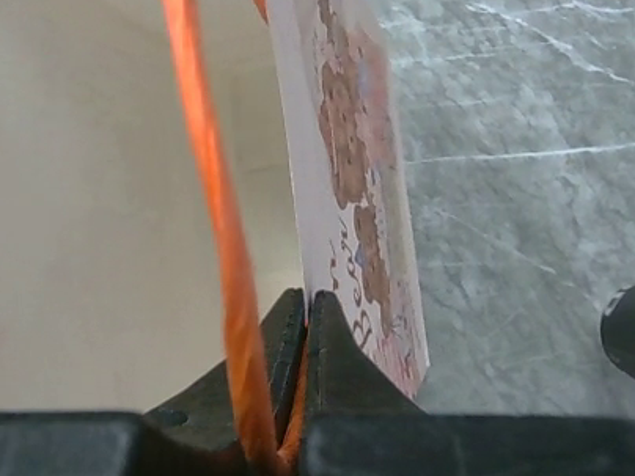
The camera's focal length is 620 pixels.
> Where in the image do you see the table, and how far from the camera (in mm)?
[510, 90], 436 mm
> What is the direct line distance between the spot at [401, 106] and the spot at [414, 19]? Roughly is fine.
The distance is about 65 mm.
